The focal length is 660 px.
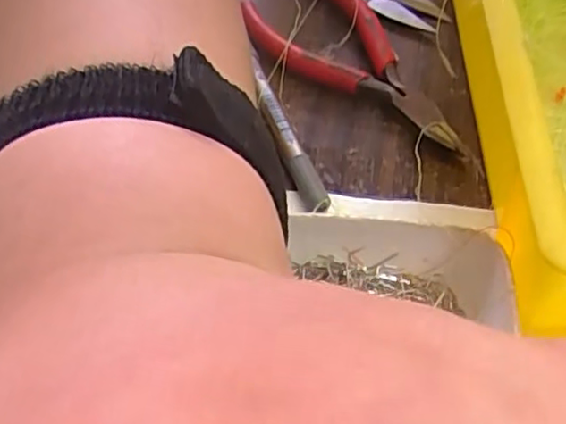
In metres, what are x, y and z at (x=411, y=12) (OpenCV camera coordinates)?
(0.059, -0.092, 0.297)

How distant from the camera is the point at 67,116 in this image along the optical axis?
12.5 centimetres

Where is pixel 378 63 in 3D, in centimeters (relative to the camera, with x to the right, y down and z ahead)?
(4.1, -6.3, 27.7)

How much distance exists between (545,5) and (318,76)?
4.10 inches

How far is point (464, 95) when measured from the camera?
10.68 inches

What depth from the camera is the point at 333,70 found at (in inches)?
10.84

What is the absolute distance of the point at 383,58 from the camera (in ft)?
0.905

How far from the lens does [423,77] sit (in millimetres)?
277

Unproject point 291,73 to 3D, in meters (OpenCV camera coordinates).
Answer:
(0.004, -0.060, 0.285)

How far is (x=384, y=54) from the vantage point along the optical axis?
27.6 centimetres

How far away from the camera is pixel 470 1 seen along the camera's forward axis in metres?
0.296

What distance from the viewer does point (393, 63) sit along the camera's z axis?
28.0cm

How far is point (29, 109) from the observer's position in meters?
0.130
